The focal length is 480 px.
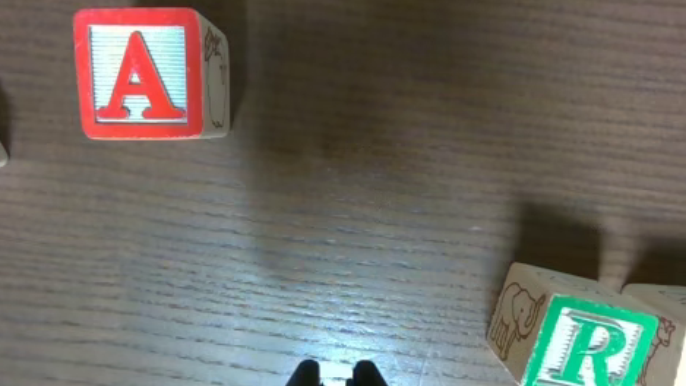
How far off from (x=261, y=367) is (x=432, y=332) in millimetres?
58

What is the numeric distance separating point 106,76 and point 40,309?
0.087 m

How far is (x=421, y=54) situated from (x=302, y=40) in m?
0.035

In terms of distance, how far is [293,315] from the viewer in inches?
5.99

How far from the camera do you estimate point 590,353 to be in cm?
12.4

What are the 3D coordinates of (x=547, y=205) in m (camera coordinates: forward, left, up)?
(0.149, -0.064, -0.004)

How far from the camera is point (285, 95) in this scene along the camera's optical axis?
0.143m

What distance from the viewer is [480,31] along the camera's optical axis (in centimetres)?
14.2

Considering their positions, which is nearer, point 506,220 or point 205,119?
point 205,119

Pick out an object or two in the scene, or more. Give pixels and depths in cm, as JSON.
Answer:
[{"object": "block", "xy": [145, 75], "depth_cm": 11.2}]

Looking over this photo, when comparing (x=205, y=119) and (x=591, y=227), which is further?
(x=591, y=227)

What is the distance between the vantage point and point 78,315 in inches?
5.92

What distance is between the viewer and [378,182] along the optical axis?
0.483 ft

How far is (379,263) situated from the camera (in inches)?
5.93

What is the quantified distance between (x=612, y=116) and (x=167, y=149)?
0.135 meters

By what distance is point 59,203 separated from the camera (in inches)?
5.74

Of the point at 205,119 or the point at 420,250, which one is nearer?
the point at 205,119

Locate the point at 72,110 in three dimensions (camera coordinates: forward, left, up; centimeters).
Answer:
(14.2, 8.2, 2.5)
